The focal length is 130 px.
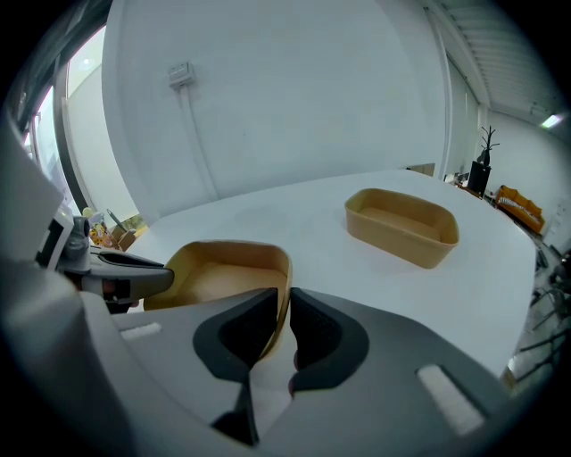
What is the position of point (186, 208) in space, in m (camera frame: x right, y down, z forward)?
(-0.435, -0.064, 0.504)

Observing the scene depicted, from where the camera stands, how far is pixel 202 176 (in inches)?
18.10

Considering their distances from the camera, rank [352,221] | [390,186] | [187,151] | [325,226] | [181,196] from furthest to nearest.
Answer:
[181,196]
[187,151]
[390,186]
[325,226]
[352,221]

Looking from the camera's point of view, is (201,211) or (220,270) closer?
(220,270)

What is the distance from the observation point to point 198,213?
41.0 centimetres

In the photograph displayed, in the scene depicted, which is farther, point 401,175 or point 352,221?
point 401,175

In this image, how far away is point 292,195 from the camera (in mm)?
390

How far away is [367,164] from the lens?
23.78 inches

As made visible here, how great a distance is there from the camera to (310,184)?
453 mm

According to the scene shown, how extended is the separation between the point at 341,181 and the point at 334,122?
11.13 inches

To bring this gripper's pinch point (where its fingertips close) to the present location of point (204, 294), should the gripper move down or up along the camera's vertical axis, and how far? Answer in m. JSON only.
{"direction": "down", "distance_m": 0.038}

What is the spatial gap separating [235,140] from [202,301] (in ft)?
1.65

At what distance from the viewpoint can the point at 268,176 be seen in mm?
526

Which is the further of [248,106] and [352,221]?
[248,106]

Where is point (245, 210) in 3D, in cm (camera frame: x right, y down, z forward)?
(-11.4, -3.6, 36.2)

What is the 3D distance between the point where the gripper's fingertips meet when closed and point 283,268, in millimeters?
40

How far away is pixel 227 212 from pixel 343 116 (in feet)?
1.97

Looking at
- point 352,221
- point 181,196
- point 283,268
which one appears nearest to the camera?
point 283,268

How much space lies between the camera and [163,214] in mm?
487

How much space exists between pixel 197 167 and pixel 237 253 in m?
0.47

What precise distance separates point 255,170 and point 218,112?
0.26m

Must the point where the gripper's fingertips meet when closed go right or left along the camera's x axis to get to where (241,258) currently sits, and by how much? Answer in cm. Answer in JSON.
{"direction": "left", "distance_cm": 4.9}

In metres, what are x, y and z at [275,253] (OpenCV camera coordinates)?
(-0.013, 0.034, 0.147)

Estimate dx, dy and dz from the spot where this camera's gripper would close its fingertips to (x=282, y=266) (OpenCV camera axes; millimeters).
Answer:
(2, -4, 41)

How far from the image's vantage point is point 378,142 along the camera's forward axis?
55.5 cm

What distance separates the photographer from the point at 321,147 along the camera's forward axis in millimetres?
515

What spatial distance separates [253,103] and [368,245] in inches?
21.90
